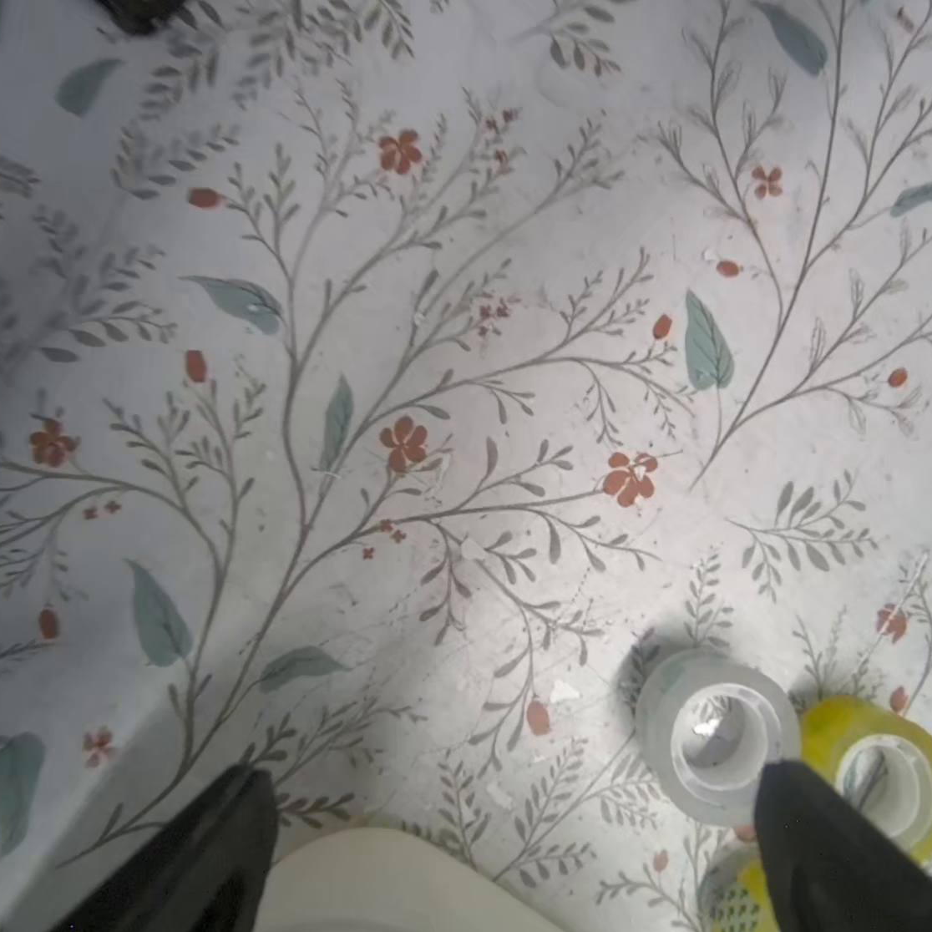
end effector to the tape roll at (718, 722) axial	2.8 in
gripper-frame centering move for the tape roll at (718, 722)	right: 2.8 in and down: 2.7 in
